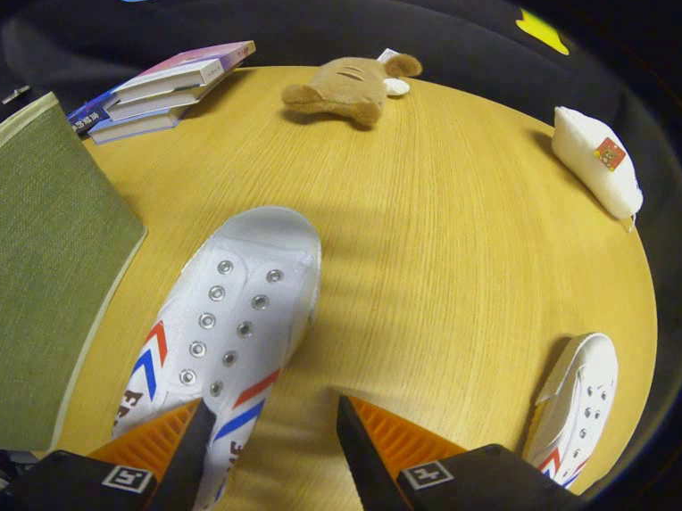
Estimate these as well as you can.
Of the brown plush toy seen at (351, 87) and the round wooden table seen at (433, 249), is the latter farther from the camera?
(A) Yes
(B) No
(B) No
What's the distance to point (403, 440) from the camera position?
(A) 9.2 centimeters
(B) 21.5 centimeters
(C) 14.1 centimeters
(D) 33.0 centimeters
(A) 9.2 centimeters
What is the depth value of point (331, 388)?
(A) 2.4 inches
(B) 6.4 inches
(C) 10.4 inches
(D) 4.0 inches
(B) 6.4 inches
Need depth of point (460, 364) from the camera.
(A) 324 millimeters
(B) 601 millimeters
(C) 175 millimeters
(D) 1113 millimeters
(C) 175 millimeters
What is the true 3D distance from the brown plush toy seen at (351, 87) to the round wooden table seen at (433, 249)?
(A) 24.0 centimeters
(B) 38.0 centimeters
(A) 24.0 centimeters
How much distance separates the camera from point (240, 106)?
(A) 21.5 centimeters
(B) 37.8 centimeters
(B) 37.8 centimeters
